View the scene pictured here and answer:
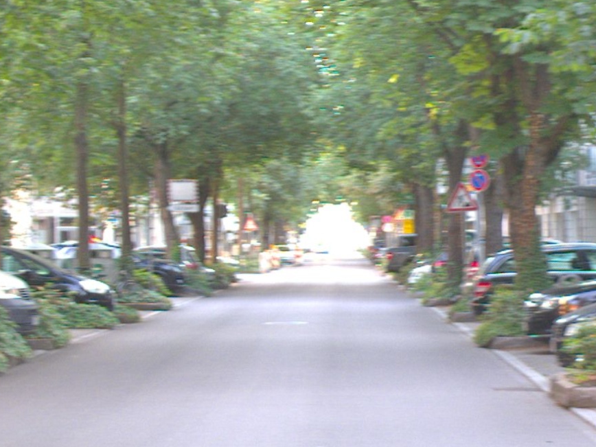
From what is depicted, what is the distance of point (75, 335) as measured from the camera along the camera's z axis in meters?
36.2

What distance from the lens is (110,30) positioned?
133ft

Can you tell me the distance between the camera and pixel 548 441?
18.6 metres

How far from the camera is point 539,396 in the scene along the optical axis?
23802 mm

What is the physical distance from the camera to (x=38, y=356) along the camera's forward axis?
3168cm

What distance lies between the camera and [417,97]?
61130 mm

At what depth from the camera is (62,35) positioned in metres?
40.7

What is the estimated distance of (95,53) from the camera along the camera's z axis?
4049 centimetres

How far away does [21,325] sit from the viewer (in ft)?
102
